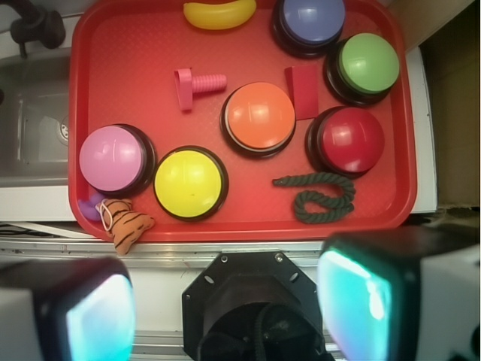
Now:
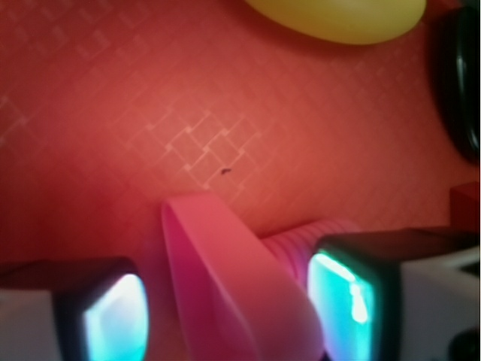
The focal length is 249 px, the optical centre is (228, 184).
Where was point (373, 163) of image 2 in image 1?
[241, 63]
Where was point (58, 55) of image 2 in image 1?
[150, 46]
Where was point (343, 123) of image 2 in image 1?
[228, 52]
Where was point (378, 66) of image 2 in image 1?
[243, 32]
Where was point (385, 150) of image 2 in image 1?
[246, 58]
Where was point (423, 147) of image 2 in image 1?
[266, 55]
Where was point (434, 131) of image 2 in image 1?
[272, 49]
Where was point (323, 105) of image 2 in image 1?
[221, 48]
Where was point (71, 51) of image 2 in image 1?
[153, 45]
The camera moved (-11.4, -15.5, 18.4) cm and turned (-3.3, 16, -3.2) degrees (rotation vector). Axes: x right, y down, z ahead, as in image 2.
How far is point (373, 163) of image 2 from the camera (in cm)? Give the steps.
In image 1: (241, 63)
Lens distortion: small
Without the rotation = (241, 63) rotated by (3.3, -16, 3.2) degrees = (177, 41)
Shift in x = 177 − 373 = -196 px
Pixels from centre = 177 − 228 = -51 px
Depth = (focal length × move right − pixels from centre × move ahead) / shift = (249 × (-11.4) − (-51) × 18.4) / (-196) = (-2838.6 − (-938.4)) / (-196) = -1900.2 / (-196) = 9.7 cm
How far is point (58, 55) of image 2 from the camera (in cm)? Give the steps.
In image 1: (150, 46)
Lens distortion: too large to triangulate
Depth ≈ 6.6 cm
